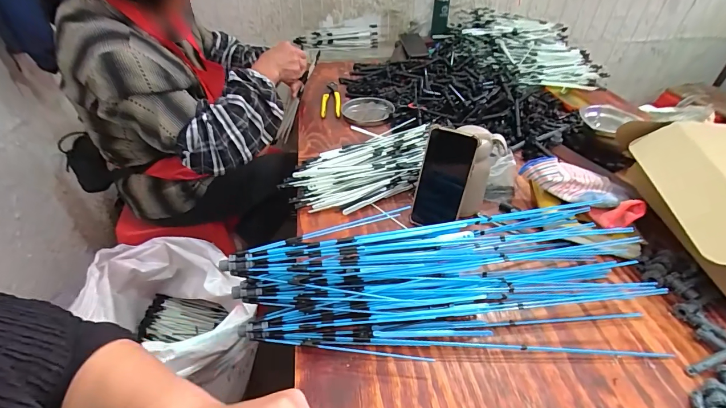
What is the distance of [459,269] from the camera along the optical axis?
0.435 metres

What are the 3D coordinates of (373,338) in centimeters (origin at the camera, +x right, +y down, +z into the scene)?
(1.3, 16.0, 41.9)

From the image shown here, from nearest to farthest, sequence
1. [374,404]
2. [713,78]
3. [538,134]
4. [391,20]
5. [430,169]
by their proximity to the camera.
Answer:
1. [374,404]
2. [430,169]
3. [538,134]
4. [391,20]
5. [713,78]

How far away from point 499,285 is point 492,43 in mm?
975

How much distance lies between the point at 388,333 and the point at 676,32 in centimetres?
210.5

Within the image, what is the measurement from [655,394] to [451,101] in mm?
649

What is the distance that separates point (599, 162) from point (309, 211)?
0.600m

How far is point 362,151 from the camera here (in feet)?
2.184

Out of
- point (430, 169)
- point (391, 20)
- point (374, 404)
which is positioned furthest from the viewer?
point (391, 20)

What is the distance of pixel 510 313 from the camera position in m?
0.481

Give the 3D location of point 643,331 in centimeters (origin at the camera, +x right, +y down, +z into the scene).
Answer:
(35.9, 16.3, 45.0)

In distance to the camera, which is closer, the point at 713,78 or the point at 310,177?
the point at 310,177

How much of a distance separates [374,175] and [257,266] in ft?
0.979

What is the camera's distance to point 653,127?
55.3 cm

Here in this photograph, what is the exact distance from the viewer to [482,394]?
0.390 metres

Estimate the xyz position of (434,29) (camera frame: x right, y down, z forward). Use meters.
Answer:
(0.284, -0.692, 1.398)

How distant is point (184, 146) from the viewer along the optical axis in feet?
2.140

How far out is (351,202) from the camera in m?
0.614

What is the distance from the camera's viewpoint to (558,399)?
386mm

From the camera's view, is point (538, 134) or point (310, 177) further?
point (538, 134)

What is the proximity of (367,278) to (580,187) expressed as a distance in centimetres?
40.0

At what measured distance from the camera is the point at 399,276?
43.0 centimetres

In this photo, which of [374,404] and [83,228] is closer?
[374,404]
